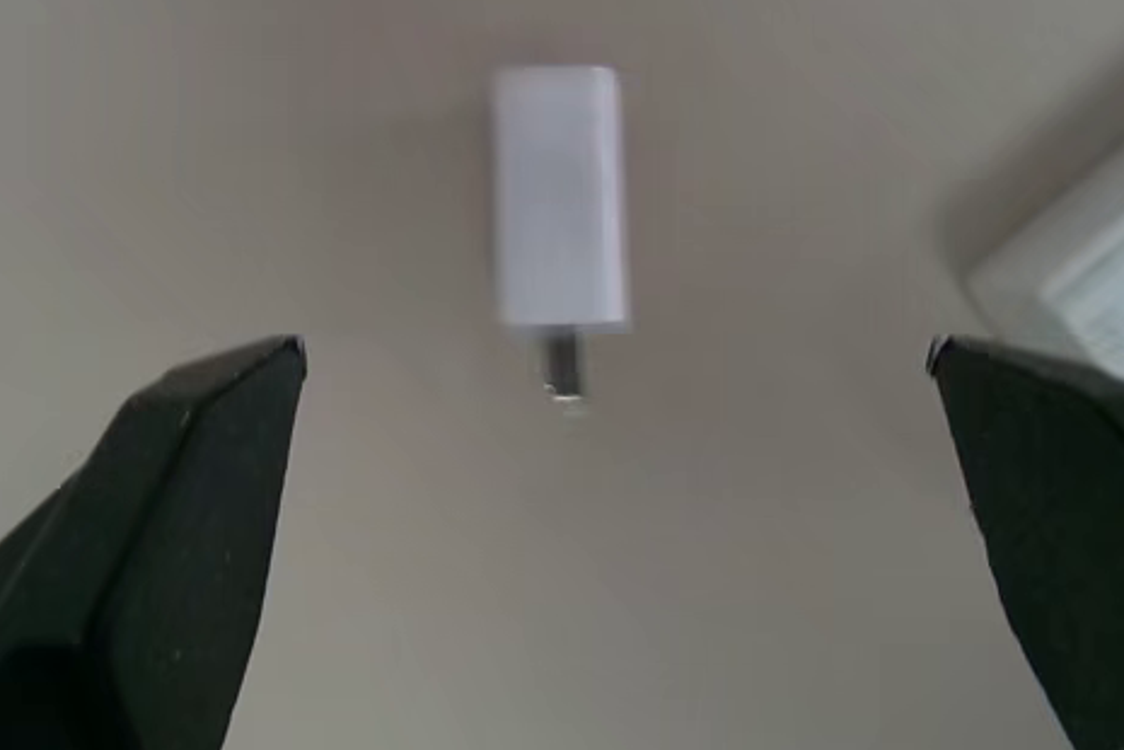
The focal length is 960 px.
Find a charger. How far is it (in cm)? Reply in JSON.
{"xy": [559, 197], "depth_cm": 17.8}
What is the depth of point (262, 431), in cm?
8.9
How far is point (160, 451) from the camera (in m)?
0.071
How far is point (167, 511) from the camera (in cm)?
6.7
